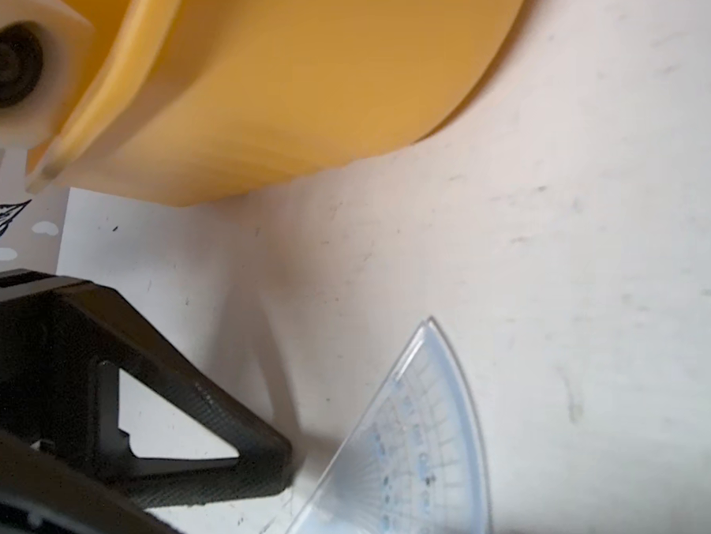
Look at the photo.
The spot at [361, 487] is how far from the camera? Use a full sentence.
The spot at [361, 487] is at a depth of 123 millimetres.
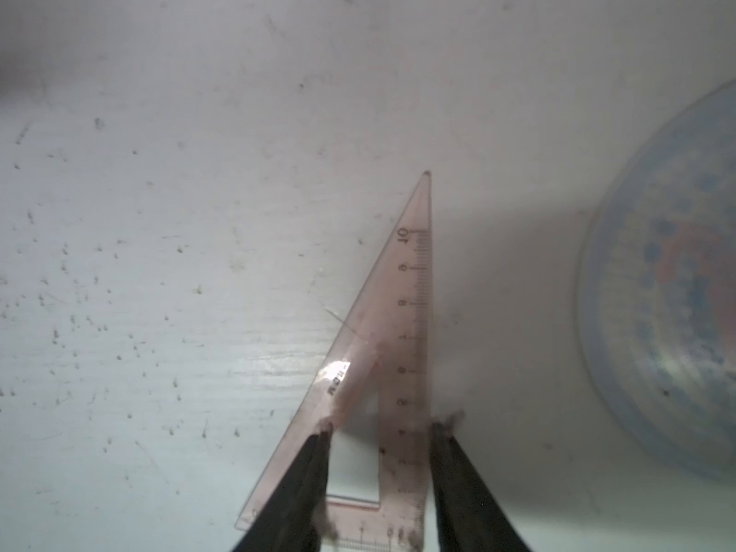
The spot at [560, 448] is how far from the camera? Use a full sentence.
The spot at [560, 448] is at a depth of 96 millimetres.
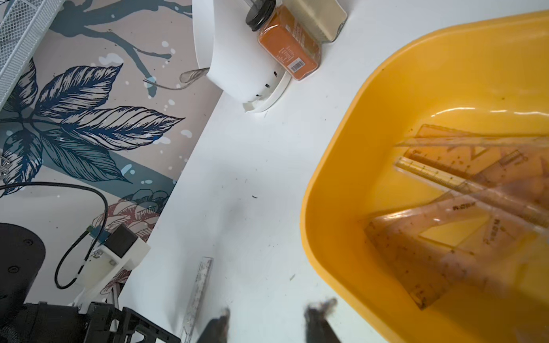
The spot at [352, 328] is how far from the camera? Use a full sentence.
The spot at [352, 328] is at a depth of 201 millimetres.
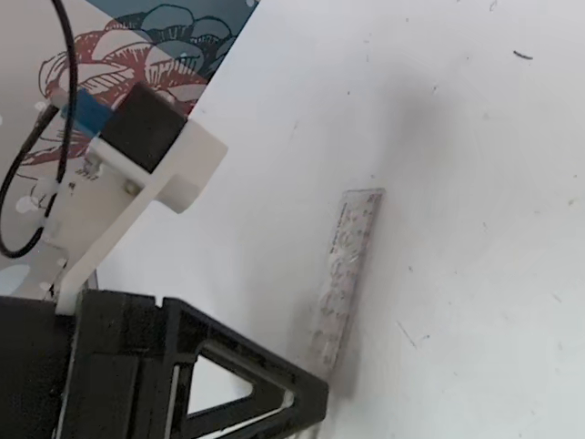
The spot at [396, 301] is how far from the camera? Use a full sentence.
The spot at [396, 301] is at a depth of 268 millimetres.
